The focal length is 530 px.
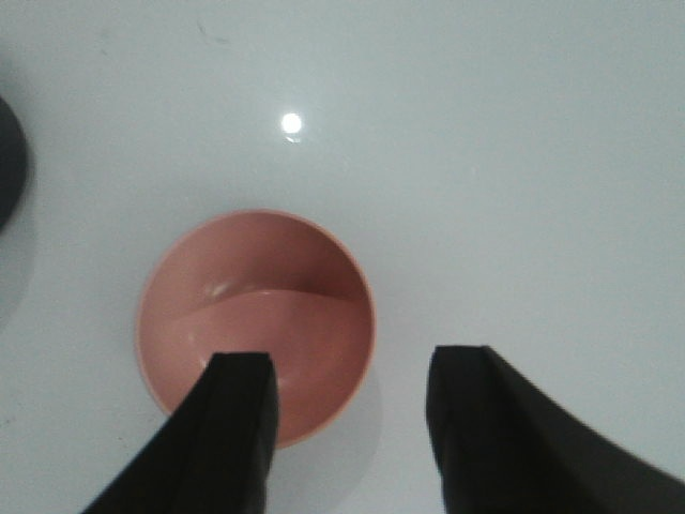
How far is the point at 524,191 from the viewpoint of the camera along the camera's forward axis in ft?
1.25

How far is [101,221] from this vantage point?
36.6 cm

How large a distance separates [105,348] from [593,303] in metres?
0.32

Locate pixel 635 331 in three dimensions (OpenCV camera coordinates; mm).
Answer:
(197, 58, 354)

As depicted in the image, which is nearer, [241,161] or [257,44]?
[241,161]

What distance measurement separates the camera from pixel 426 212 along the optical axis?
374mm

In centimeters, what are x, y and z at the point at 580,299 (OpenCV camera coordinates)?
(16.3, 3.7, 35.9)

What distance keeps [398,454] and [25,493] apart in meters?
0.23

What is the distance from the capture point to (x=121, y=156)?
380 millimetres

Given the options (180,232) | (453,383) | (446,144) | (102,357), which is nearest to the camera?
(453,383)

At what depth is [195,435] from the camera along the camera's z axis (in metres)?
0.08

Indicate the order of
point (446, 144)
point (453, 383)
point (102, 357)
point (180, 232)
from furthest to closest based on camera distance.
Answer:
point (446, 144)
point (180, 232)
point (102, 357)
point (453, 383)

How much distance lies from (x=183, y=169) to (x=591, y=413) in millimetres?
318

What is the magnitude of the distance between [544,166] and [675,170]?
0.10 meters

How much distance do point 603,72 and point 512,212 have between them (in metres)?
0.14

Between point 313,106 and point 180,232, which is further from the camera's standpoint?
point 313,106

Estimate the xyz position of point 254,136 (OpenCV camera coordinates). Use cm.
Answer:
(-6.3, -7.9, 38.8)

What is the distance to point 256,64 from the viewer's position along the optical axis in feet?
1.33

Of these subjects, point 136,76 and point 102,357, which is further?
point 136,76

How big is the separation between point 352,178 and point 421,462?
0.636 ft

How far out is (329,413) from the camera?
293 millimetres

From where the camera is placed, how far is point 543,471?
78mm

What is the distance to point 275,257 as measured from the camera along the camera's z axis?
1.050 feet
